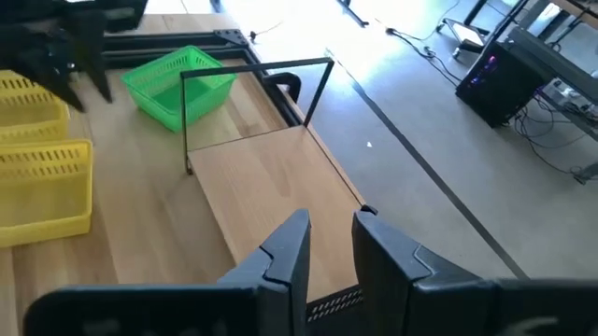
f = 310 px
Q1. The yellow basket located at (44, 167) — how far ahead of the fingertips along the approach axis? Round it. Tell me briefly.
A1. 10 in or so.

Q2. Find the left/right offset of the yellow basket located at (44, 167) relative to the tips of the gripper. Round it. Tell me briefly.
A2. Roughly 13 in left for the yellow basket located at (44, 167).

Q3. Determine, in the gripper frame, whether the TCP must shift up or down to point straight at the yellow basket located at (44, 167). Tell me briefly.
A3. Go down.

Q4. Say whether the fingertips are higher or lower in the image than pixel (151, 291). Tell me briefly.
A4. In the image, the fingertips appear higher than pixel (151, 291).

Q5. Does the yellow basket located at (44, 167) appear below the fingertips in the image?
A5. No.

